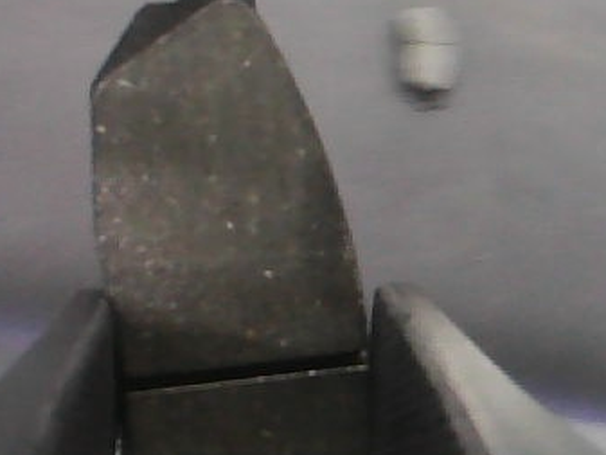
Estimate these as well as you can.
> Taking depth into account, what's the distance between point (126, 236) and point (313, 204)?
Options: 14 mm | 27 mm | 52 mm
27 mm
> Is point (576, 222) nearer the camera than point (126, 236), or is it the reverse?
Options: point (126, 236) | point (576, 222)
point (126, 236)
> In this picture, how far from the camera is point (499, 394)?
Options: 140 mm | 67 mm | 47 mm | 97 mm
97 mm
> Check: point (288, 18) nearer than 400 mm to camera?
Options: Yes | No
No
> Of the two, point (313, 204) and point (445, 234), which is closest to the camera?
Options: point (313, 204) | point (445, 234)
point (313, 204)
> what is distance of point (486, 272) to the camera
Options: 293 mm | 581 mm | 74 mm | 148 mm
581 mm
